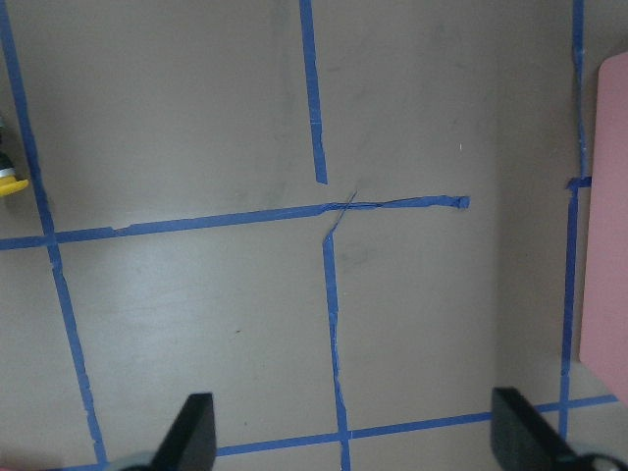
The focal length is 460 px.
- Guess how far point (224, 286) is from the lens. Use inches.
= 16.6
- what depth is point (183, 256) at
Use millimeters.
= 412
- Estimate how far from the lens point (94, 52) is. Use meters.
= 0.369
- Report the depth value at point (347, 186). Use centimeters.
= 40.9
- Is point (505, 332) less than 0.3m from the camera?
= no
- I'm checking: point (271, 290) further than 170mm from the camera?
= yes
